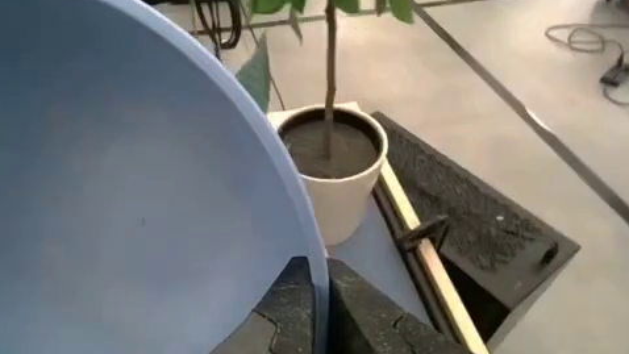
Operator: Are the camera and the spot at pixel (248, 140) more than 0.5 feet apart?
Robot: No
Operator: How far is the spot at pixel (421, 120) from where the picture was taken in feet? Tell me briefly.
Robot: Approximately 6.9 feet.
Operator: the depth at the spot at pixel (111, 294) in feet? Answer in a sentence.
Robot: Its depth is about 0.4 feet.
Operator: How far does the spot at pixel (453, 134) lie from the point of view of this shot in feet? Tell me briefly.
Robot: 6.8 feet or so.
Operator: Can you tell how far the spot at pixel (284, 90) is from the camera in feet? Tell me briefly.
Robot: About 7.2 feet.
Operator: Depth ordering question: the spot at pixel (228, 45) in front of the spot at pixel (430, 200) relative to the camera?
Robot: No
